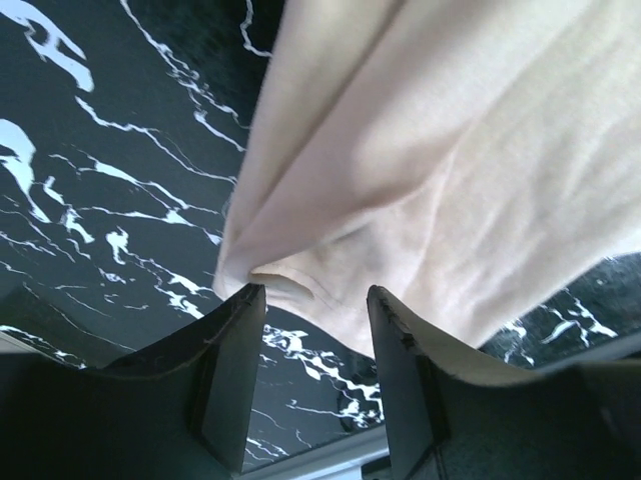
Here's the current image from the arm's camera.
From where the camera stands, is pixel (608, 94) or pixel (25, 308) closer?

Pixel (608, 94).

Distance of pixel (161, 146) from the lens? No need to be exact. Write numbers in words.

One hundred fifty-six millimetres.

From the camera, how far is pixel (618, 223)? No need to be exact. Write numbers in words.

One hundred sixty millimetres.

